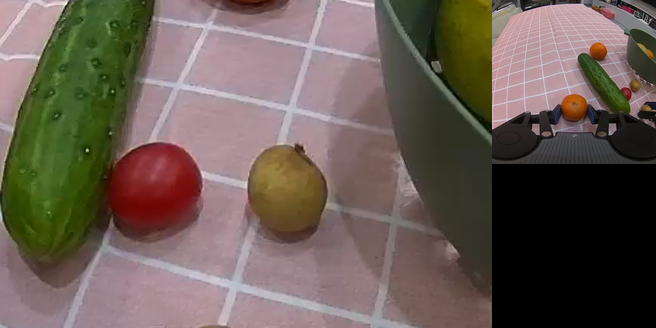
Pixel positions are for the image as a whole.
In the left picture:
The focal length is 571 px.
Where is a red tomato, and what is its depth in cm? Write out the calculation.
Pixel: (154, 186)
Edge pixels: (106, 189), (202, 189)
Apparent size = 202 − 106 = 96 px
Actual size ≈ 3.1 cm
Distance from the camera = focal length × actual size ÷ apparent size = 571 × 3.1 ÷ 96 = 18.4 cm
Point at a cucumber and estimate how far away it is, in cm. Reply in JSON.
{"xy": [84, 95], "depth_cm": 18.4}
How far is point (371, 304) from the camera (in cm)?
17.8
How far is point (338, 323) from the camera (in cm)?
17.5
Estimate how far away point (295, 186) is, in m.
0.18
